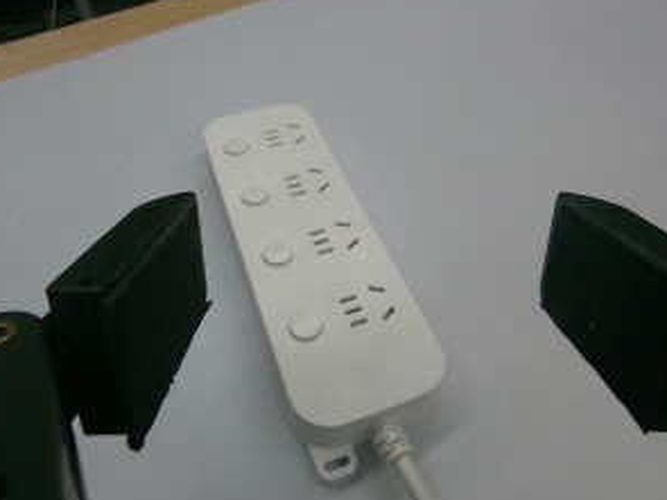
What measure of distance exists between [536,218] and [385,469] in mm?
173

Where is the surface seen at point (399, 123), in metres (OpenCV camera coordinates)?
(0.047, -0.091, 0.350)

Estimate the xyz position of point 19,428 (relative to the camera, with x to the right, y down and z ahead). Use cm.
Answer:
(-3.6, 2.1, 5.7)

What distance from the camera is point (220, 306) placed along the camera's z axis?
25.2cm

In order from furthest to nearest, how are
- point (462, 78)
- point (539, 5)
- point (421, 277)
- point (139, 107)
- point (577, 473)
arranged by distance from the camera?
1. point (539, 5)
2. point (462, 78)
3. point (139, 107)
4. point (421, 277)
5. point (577, 473)

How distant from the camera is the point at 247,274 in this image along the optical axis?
0.230 meters

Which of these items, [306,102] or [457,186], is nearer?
[457,186]

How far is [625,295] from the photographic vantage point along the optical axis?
8.2 centimetres

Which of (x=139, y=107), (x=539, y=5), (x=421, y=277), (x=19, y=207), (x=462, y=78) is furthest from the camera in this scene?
(x=539, y=5)

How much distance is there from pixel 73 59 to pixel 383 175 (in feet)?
0.933

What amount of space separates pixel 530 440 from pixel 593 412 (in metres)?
0.034

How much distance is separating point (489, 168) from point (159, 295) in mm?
276

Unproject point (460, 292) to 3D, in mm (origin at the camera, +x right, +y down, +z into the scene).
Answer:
(67, 23, 257)

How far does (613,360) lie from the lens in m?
0.086

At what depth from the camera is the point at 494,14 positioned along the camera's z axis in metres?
0.459

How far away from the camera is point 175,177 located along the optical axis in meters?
0.312

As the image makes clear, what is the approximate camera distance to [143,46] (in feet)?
1.367

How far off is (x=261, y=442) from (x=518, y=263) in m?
0.164

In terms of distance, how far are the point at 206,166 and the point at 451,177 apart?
158 mm

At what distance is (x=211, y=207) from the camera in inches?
11.65

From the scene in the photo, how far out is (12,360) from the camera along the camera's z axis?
0.067 meters

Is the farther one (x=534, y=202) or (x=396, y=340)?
(x=534, y=202)
